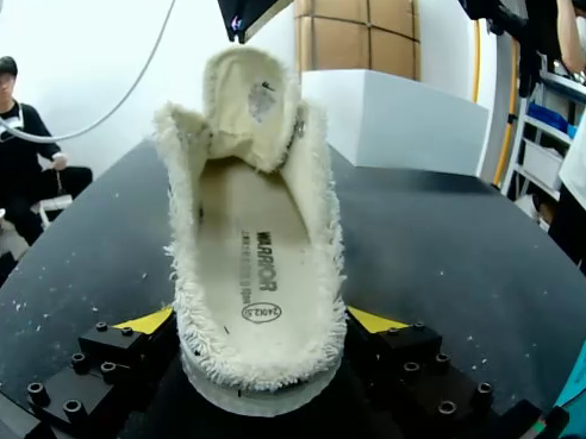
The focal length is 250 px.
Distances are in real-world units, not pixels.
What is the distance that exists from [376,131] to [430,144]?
10.9 cm

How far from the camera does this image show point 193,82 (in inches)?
48.41

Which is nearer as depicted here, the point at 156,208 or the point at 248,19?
the point at 248,19

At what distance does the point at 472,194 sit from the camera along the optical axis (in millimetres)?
323

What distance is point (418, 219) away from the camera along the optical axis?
238 millimetres

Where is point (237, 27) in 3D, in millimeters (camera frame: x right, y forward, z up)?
(-21, 84, 83)

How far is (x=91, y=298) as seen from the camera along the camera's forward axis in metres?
0.12

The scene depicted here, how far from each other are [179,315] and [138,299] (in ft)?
0.23

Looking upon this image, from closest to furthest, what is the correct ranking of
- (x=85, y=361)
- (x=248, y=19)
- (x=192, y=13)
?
(x=85, y=361), (x=248, y=19), (x=192, y=13)

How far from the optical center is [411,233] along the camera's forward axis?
0.21 meters

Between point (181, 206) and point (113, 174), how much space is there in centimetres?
30.2

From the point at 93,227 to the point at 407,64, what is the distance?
5.676ft

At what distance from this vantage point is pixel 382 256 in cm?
18.4

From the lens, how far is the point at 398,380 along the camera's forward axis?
6.1 cm

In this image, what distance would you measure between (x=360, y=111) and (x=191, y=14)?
4.625ft

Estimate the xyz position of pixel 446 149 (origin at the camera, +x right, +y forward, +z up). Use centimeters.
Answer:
(27.0, 36.9, 12.1)

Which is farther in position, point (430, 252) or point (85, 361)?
point (430, 252)

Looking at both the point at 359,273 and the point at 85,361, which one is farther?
the point at 359,273

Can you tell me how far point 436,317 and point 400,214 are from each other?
0.13 metres

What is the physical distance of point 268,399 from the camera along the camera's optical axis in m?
0.07

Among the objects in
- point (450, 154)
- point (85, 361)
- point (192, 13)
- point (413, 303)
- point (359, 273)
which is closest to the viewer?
point (85, 361)

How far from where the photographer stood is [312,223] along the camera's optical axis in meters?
0.11

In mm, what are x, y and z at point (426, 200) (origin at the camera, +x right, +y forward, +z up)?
(168, 282, 24)
